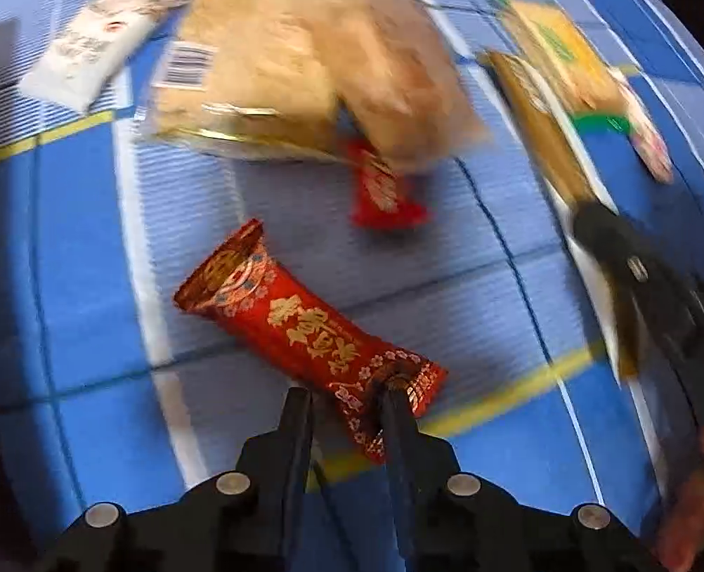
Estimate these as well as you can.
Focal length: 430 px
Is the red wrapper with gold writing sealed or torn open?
It looks sealed

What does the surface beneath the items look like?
It is a blue cloth with a pattern of white, yellow and dark lines.

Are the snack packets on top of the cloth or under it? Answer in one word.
On

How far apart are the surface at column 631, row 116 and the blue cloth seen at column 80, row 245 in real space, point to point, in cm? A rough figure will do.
around 29 centimeters

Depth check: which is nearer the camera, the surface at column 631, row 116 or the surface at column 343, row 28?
the surface at column 343, row 28

